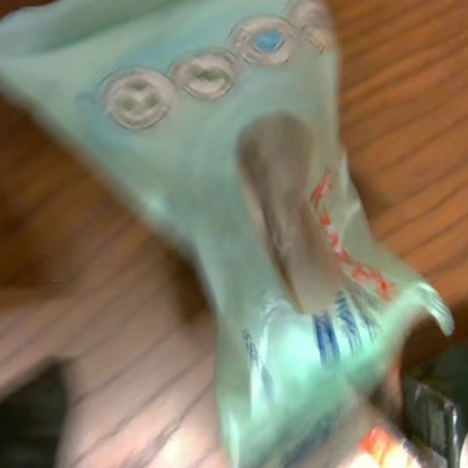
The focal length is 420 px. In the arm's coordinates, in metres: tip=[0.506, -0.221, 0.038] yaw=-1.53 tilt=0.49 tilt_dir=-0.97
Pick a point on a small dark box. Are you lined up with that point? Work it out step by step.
Small dark box: pixel (436, 412)
Where the gripper would land: (194, 319)
Error right in the image ≈ 0.093 m
Error up in the image ≈ -0.048 m
Image right, in the arm's axes = (cos(yaw), sin(yaw)) = (cos(-1.53), sin(-1.53)) = (0.041, -0.999)
Image up, in the arm's axes = (-sin(yaw), cos(yaw)) = (0.999, 0.041)
Move = error right · image right + error up · image up = 0.093 · (0.041, -0.999) + (-0.048) · (0.999, 0.041) = (-0.044, -0.095) m
New position = tip + move = (0.506, -0.221) + (-0.044, -0.095) = (0.462, -0.316) m
Length of the move = √((-0.044)² + (-0.095)²) = 0.105 m
Lined up (within 0.02 m)? 0.105 ≥ 0.02, so no
